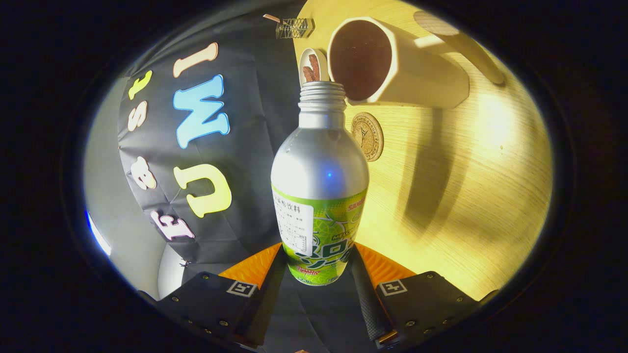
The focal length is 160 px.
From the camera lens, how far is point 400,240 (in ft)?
0.895

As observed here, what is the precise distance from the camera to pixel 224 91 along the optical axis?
1.685 feet

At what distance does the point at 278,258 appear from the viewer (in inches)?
4.71

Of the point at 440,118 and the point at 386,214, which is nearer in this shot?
the point at 440,118

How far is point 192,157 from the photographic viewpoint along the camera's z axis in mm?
591

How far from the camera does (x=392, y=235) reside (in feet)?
0.962

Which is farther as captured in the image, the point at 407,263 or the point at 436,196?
the point at 407,263

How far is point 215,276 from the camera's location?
68 mm

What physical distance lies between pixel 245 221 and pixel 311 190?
0.841 m

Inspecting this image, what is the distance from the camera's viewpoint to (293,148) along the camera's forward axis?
82mm

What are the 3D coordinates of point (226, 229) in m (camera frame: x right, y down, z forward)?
(-0.531, 0.308, 0.776)

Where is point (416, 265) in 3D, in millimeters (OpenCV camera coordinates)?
(191, 186, 230)

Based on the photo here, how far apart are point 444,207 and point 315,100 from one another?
209mm

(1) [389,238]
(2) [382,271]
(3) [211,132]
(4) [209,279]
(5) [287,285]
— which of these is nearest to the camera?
(4) [209,279]

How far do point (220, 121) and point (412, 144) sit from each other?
0.730 m

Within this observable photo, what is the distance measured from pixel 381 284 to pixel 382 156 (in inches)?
9.27

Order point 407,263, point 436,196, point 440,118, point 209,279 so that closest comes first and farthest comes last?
point 209,279, point 440,118, point 436,196, point 407,263

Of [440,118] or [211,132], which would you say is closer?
[440,118]

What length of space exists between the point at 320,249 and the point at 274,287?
0.049 metres

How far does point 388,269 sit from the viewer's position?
0.091 m

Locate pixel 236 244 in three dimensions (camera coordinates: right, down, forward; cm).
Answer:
(-51.0, 43.5, 82.9)

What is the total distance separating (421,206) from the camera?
20.6 cm

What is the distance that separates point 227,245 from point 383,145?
1.035 meters
